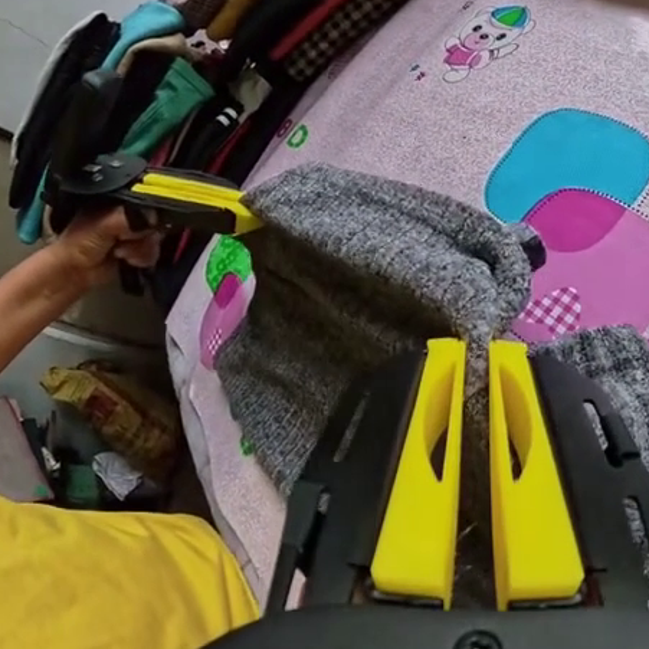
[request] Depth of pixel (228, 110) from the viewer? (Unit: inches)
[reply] Depth: 32 in.
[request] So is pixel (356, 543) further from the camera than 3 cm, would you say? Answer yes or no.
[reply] yes
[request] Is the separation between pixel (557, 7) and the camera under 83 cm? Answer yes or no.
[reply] yes
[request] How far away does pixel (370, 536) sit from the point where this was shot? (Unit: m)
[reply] Roughly 0.07 m from the viewpoint.
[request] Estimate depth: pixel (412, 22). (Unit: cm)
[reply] 59 cm.
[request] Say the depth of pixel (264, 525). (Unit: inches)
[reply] 18 in.
